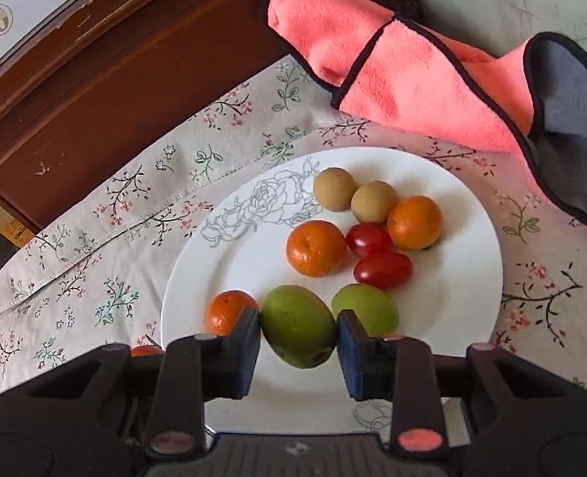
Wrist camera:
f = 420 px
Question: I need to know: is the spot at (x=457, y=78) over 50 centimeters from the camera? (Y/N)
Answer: N.

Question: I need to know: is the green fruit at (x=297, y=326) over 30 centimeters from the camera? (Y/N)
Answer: N.

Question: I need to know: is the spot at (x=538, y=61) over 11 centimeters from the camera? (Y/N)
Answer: Y.

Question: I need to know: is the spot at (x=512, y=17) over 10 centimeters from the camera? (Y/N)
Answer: Y.

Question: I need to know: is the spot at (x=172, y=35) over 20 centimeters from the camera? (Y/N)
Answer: Y.

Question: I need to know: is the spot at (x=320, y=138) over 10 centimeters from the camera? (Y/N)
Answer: Y.

